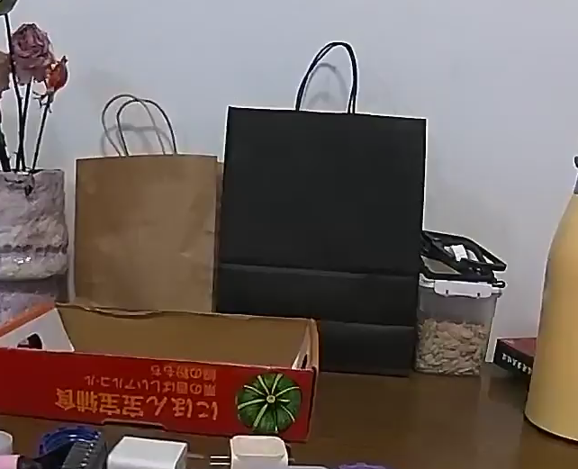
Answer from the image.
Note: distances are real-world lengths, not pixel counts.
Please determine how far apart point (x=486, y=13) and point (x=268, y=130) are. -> About 0.379m.
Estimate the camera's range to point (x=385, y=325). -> About 0.827m.
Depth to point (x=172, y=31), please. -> About 0.922m.
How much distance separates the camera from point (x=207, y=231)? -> About 0.877m.
